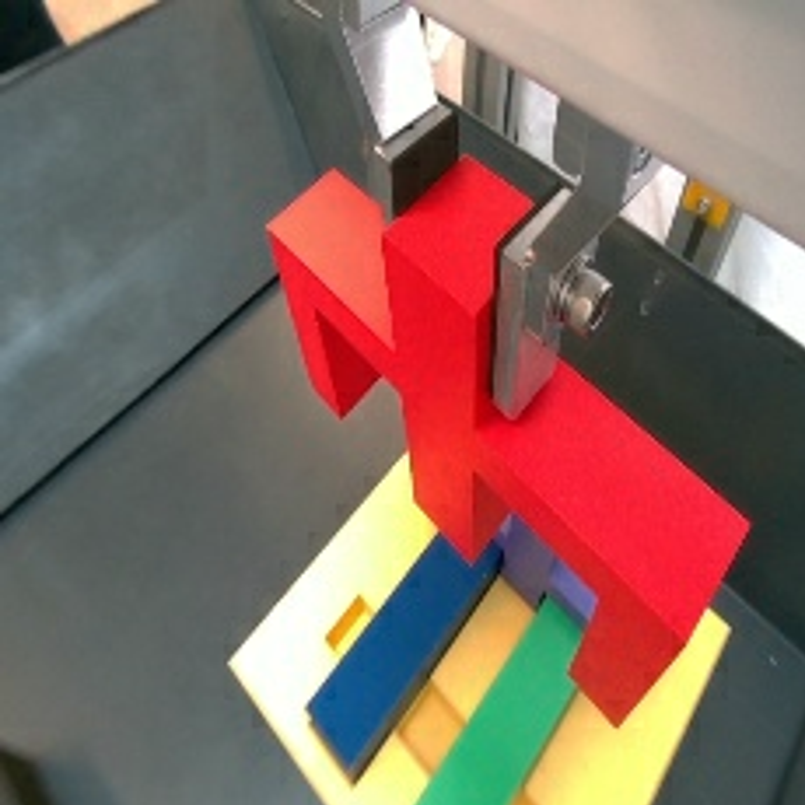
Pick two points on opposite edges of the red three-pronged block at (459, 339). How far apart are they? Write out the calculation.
Real span ≈ 16.0 cm
Edge pixels: (319, 180), (700, 610)
Span in the image = √((700 − 319)² + (610 − 180)²) = 575 px
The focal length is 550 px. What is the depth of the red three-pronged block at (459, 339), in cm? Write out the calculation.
Depth = focal length × real span ÷ span in the image = 550 × 16.0 ÷ 575 = 15.3 cm
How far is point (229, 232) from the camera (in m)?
0.526
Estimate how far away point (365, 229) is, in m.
0.186
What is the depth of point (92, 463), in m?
0.460
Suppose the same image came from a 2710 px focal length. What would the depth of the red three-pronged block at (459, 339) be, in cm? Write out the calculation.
Depth = focal length × real span ÷ span in the image = 2710 × 16.0 ÷ 575 = 75.4 cm
